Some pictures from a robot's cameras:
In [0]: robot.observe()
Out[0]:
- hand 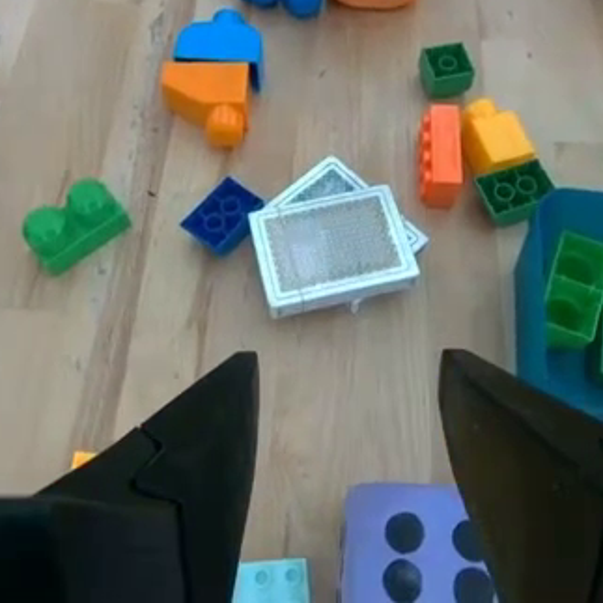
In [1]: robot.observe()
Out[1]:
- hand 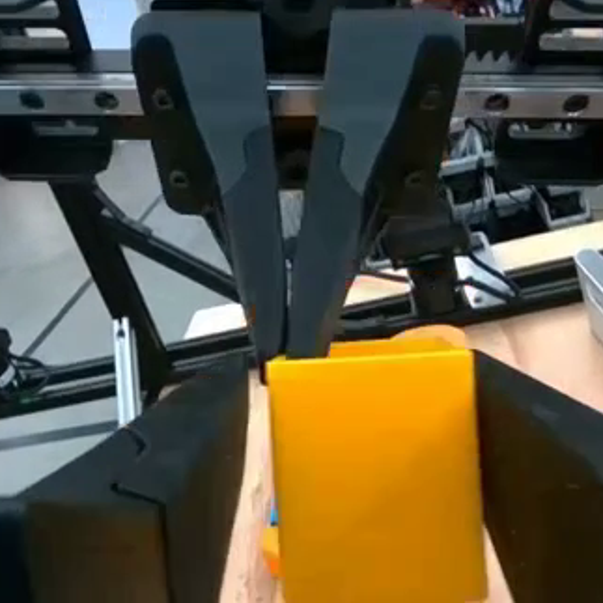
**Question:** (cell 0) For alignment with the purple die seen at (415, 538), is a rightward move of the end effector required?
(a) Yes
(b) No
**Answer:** (a) Yes

